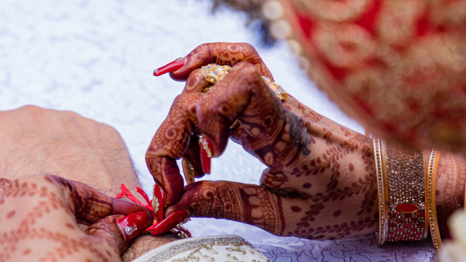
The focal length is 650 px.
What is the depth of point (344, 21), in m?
0.208
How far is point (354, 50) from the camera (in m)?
0.210
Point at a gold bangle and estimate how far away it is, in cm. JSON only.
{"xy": [381, 191], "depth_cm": 41.9}
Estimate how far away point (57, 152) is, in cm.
50.0
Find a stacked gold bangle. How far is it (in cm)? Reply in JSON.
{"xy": [409, 195], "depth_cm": 41.8}
